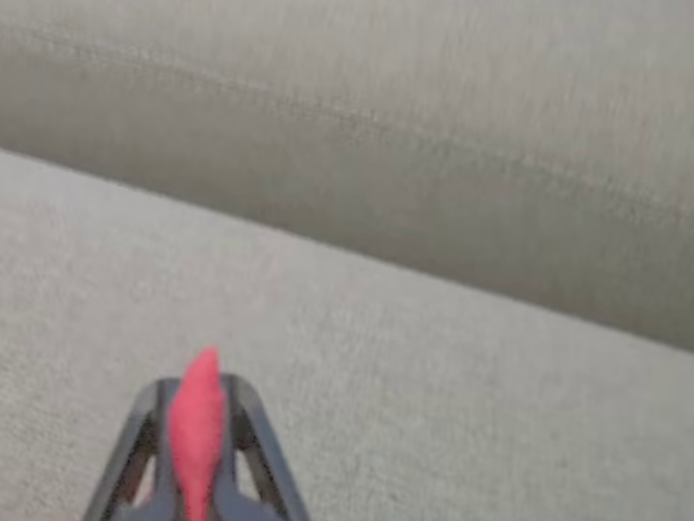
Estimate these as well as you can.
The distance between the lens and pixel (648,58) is 44.5cm.
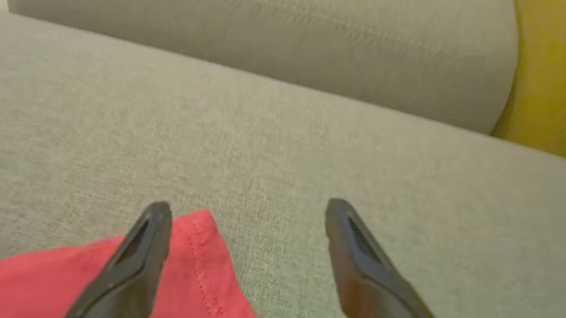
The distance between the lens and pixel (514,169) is 21.9cm.
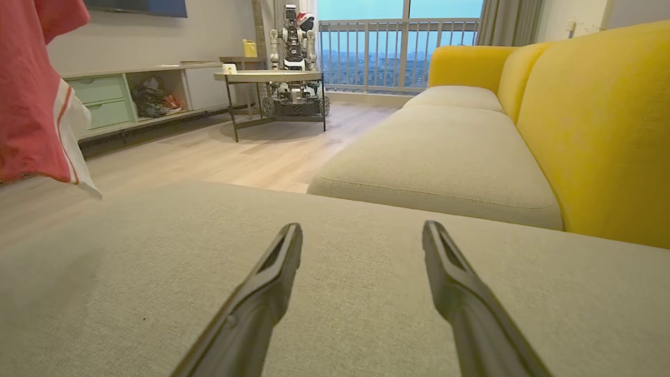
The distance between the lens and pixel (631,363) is 20.2cm.
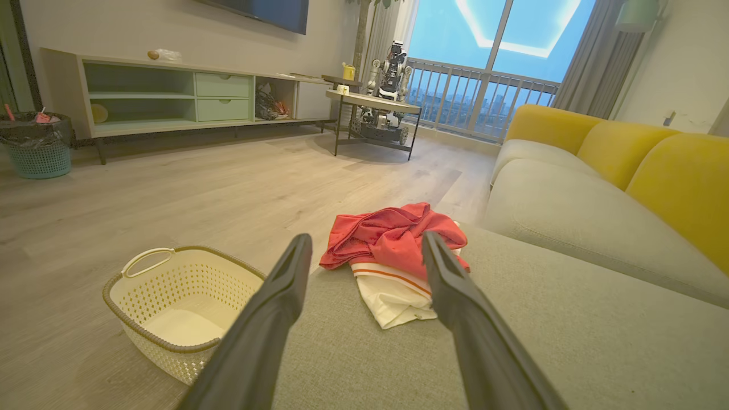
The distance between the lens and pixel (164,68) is 147.2cm.
